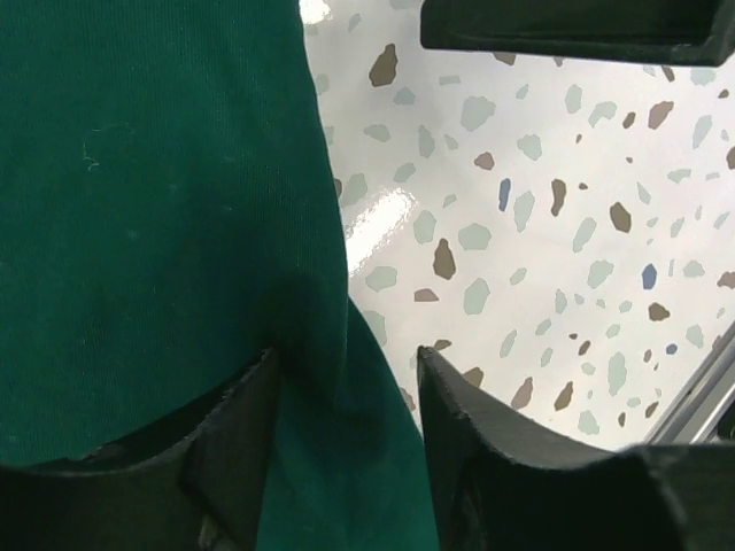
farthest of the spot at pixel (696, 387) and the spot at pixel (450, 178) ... the spot at pixel (696, 387)
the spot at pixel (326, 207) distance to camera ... 14.9 centimetres
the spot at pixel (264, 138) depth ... 14.2 centimetres
